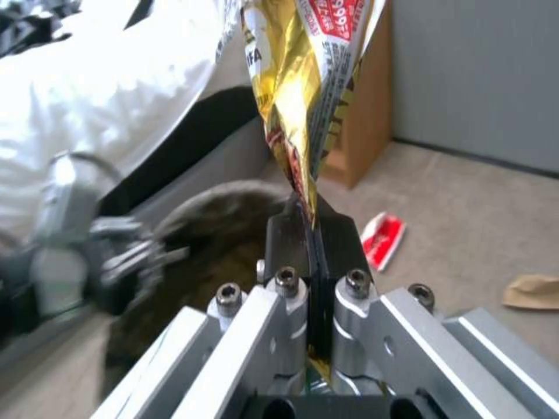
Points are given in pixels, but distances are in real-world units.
The vector from the spot at pixel <504, 295> to the spot at pixel <462, 266> has a length of 9.8 cm.
In the comparison between the spot at pixel <462, 266> and the spot at pixel <194, 117>, the closer to the camera is the spot at pixel <462, 266>.
The camera is separated from the spot at pixel <210, 149> by 103.7 cm.
In this image, the depth of the spot at pixel <50, 345> is roughly 89.0 cm.
Between the spot at pixel <210, 149> and the spot at pixel <206, 44>, the distance is 27.0 cm.
The distance from the spot at pixel <50, 345> to the spot at pixel <136, 74> is 69.3 cm.
